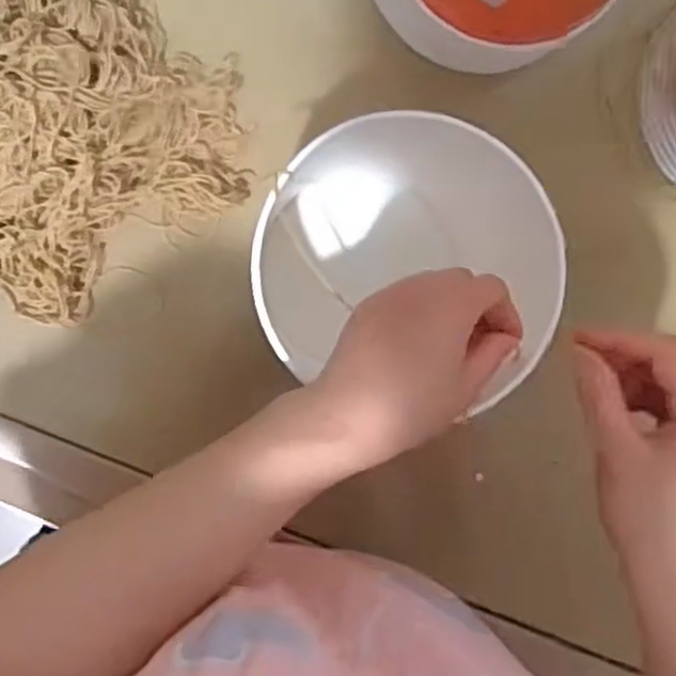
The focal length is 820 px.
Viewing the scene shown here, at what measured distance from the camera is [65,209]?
0.497 m

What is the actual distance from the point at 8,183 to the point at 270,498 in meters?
0.277

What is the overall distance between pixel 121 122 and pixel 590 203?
0.336 meters

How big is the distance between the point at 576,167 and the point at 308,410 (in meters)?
0.327

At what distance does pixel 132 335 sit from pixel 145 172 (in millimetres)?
112

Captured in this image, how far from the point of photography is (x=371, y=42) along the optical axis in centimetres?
57.5

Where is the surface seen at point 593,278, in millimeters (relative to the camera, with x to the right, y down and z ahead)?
(178, -47, 617)

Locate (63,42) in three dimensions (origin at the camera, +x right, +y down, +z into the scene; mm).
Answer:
(-171, -185, 473)

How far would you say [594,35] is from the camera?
0.585 metres

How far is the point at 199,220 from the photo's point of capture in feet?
1.770

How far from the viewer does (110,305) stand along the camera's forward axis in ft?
1.767

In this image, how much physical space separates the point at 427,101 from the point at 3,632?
43.8 centimetres

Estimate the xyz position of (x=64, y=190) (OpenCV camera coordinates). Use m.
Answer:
(-0.173, -0.094, 0.490)

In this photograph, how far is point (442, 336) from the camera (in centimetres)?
38.6

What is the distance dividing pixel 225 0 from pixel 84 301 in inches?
9.15

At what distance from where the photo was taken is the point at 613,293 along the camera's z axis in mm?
617

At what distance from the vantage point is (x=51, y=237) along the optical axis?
50.4cm

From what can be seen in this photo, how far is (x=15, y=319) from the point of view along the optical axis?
522 mm
